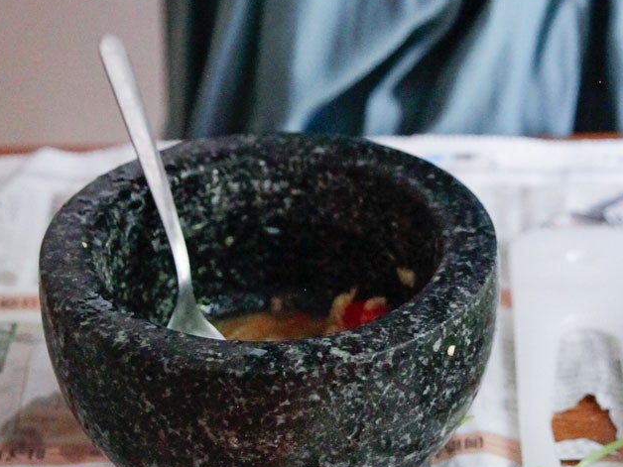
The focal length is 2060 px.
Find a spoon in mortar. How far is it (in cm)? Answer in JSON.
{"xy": [157, 184], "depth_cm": 72.3}
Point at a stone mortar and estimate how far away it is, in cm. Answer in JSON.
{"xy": [272, 405], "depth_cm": 63.2}
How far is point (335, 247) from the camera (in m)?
0.778
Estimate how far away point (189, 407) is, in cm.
63.5
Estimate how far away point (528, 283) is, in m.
0.856
